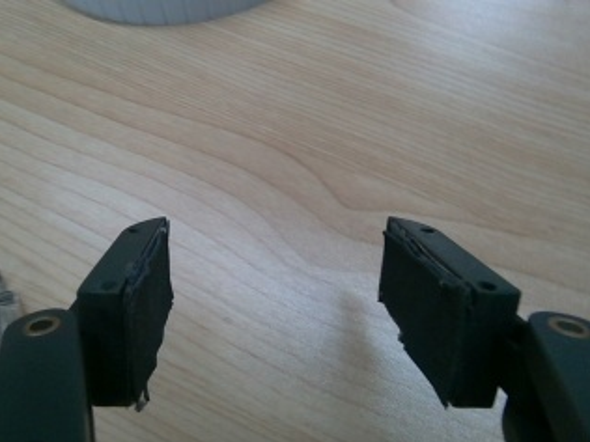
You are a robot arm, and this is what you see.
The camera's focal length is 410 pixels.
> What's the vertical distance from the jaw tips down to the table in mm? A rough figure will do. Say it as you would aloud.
twenty-five millimetres
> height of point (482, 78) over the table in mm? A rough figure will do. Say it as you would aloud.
zero millimetres
